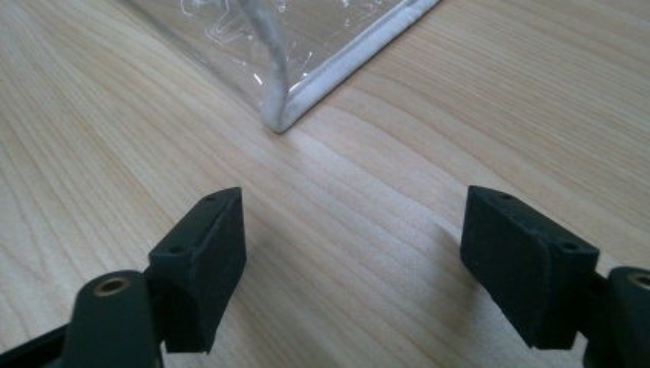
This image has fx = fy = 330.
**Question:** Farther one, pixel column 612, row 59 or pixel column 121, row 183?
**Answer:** Pixel column 612, row 59.

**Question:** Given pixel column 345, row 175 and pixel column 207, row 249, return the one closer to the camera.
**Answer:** Pixel column 207, row 249.

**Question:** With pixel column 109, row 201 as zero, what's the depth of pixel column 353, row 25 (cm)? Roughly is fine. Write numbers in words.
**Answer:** Five centimetres.

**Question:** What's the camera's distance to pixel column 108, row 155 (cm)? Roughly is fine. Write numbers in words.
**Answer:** Twelve centimetres.

